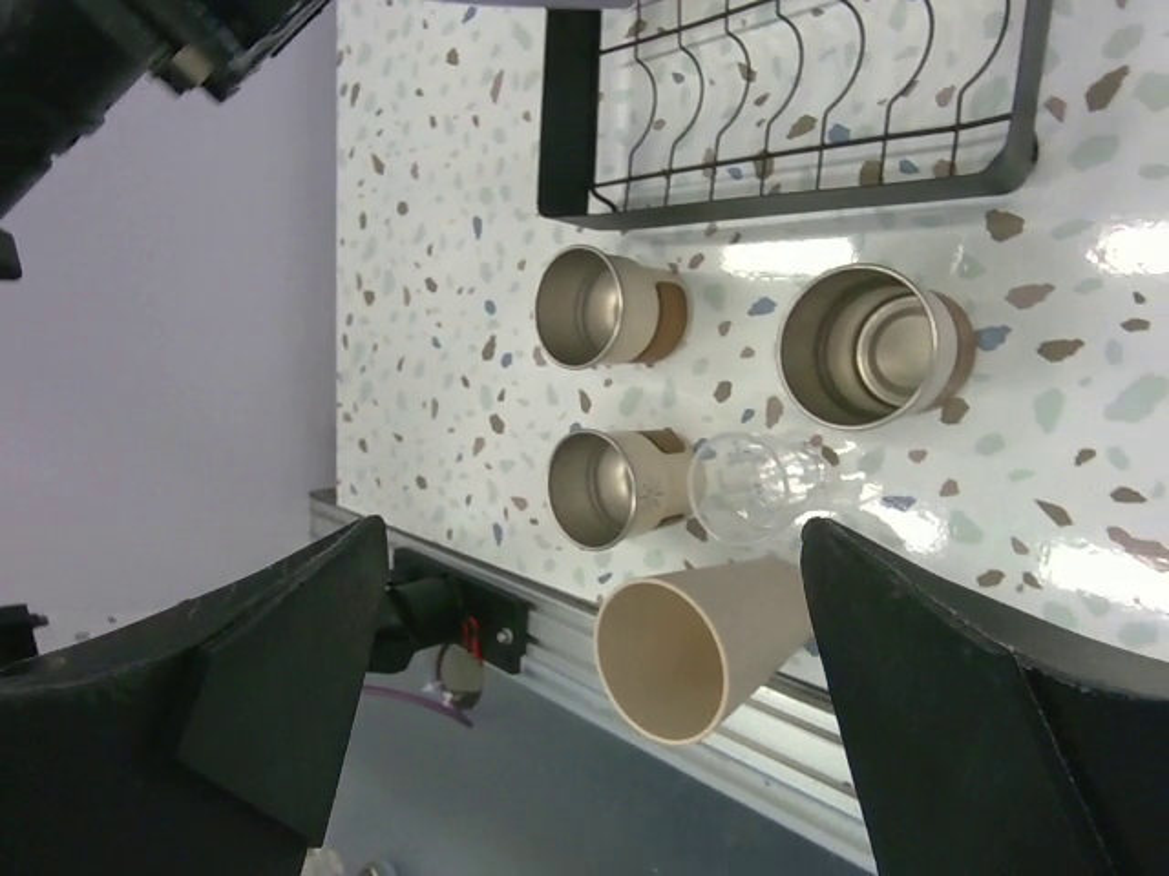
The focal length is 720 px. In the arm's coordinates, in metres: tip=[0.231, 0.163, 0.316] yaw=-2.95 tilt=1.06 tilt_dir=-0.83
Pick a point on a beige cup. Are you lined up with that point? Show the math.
Beige cup: at (687, 643)
Spot straight below the gripper: (995, 464)
Offset right in the image: about -0.150 m
Offset up in the image: about -0.110 m
Image right, in the arm's axes = (cos(yaw), sin(yaw)) = (cos(-2.95), sin(-2.95)) = (-0.982, -0.190)
Image up, in the arm's axes = (-sin(yaw), cos(yaw)) = (0.190, -0.982)
Move = offset right * image right + offset up * image up = -0.150 * (-0.982, -0.190) + (-0.110) * (0.190, -0.982) = (0.126, 0.137) m
New position = tip + move = (0.231, 0.163) + (0.126, 0.137) = (0.357, 0.300) m
Length of the move = sqrt(0.126^2 + 0.137^2) = 0.186 m
Lined up (within 0.02 m)? 0.186 >= 0.02, so no
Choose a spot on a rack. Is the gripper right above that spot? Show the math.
Rack: at (696, 110)
Spot straight below the gripper: (995, 464)
Offset right in the image: about -0.182 m
Offset up in the image: about 0.229 m
Image right, in the arm's axes = (cos(yaw), sin(yaw)) = (cos(-2.95), sin(-2.95)) = (-0.982, -0.190)
Image up, in the arm's axes = (-sin(yaw), cos(yaw)) = (0.190, -0.982)
Move = offset right * image right + offset up * image up = -0.182 * (-0.982, -0.190) + 0.229 * (0.190, -0.982) = (0.222, -0.190) m
New position = tip + move = (0.231, 0.163) + (0.222, -0.190) = (0.453, -0.027) m
Length of the move = sqrt(0.222^2 + (-0.190)^2) = 0.292 m
Lined up (within 0.02 m)? 0.292 >= 0.02, so no
